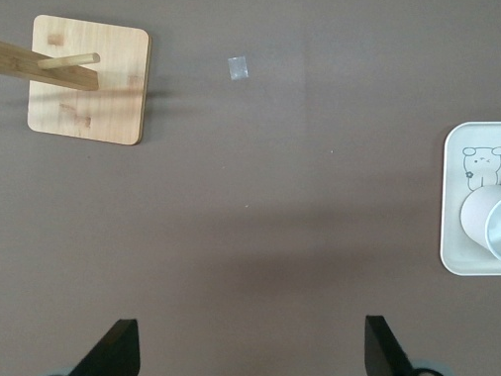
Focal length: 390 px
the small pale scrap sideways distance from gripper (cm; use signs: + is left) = 4
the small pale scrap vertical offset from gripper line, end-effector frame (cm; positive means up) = 18
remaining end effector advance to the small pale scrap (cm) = 38
